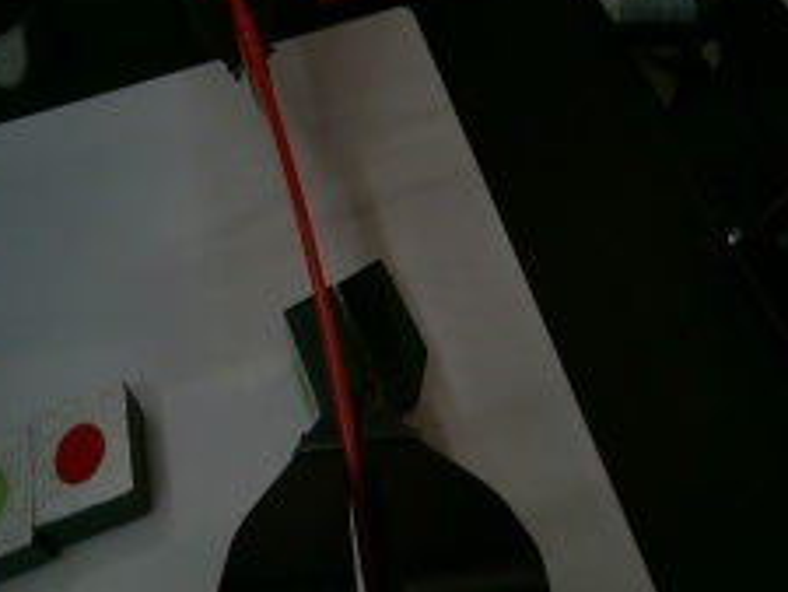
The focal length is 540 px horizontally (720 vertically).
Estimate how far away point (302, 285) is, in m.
0.235
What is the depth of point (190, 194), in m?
0.254
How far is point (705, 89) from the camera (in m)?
0.266
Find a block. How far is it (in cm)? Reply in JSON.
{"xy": [89, 453], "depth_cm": 19.2}
